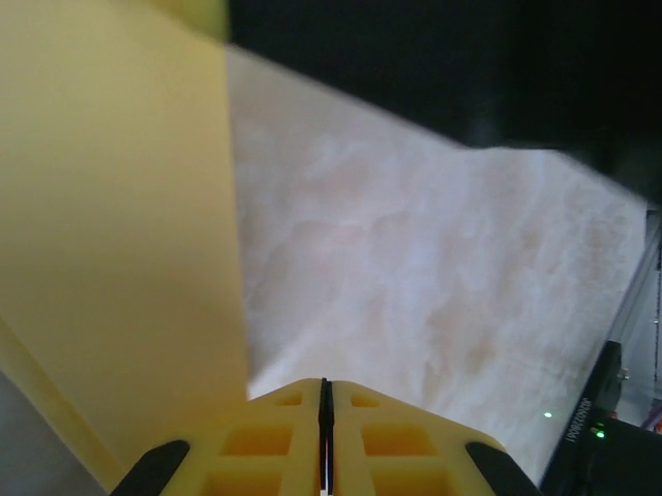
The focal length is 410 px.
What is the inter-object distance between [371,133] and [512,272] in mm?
122

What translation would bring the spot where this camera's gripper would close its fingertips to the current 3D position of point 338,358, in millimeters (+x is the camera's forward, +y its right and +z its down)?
(28, 4, -2)

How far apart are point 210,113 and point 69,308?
0.05m

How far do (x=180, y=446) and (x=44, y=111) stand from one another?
58 mm

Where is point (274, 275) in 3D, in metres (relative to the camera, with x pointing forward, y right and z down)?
(0.102, -0.012, 0.006)

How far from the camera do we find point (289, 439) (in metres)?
0.07

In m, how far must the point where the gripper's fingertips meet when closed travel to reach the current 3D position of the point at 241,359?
0.02

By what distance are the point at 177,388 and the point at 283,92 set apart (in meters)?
0.07

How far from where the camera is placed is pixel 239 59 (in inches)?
3.48

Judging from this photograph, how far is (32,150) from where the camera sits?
0.215 ft

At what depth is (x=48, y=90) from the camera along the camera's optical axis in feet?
0.22

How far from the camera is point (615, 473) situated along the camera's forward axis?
11.20 inches

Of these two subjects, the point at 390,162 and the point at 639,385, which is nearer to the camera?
the point at 390,162

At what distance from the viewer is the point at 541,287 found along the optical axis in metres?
0.23

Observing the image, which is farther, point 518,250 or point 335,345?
point 518,250

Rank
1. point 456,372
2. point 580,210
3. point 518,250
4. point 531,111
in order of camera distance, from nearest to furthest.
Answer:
1. point 531,111
2. point 456,372
3. point 518,250
4. point 580,210

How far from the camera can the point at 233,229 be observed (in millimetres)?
93

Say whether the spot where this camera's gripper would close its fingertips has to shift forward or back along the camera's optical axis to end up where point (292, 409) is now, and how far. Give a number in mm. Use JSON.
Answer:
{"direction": "back", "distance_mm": 20}

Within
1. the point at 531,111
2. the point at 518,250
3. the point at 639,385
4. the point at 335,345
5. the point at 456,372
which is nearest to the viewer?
the point at 531,111

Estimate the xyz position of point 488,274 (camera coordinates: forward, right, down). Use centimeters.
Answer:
(18.3, 7.4, 1.0)

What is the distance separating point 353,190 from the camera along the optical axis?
117 mm

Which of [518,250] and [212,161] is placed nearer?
[212,161]

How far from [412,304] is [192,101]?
9.8 centimetres

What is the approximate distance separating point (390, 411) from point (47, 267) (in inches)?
2.57

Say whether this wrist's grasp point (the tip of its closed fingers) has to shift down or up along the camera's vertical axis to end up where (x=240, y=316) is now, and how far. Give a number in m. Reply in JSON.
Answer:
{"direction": "up", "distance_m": 0.019}

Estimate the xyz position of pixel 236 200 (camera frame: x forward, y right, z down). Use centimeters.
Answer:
(9.2, -2.0, -1.1)

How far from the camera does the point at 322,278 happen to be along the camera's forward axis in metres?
0.11
